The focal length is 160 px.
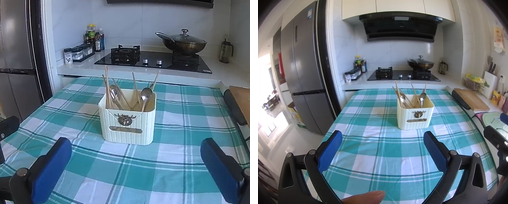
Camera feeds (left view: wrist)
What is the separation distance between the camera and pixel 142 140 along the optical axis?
18.13 inches

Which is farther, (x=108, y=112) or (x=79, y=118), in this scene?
(x=79, y=118)

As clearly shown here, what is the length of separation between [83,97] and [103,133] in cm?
31.3

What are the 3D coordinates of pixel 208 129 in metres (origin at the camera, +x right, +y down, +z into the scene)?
(0.294, 0.105, 0.501)

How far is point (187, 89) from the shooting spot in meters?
0.767

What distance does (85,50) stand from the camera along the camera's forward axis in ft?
3.706

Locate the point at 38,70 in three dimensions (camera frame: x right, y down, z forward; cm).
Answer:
(-60.4, -20.5, 96.2)

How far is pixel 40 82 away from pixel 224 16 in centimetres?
155.9

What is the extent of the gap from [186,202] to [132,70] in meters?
0.721

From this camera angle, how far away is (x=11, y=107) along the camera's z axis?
1.341m

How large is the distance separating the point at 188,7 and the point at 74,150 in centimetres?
129.4

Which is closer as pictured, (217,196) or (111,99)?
(217,196)

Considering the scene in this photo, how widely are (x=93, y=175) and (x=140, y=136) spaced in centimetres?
17.6

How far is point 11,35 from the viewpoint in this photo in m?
0.905

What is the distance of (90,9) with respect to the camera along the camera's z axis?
124.9cm

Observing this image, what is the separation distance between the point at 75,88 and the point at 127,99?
413 millimetres

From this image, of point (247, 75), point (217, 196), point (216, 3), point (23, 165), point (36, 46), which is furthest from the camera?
point (216, 3)

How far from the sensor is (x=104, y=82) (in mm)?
872

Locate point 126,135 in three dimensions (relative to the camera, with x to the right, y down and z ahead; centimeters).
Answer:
(0.4, 9.8, 45.9)

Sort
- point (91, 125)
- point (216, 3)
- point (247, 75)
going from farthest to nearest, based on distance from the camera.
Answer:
point (216, 3)
point (247, 75)
point (91, 125)

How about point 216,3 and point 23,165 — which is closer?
point 23,165

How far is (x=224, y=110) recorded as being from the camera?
588 mm

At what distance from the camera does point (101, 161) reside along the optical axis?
42.0cm
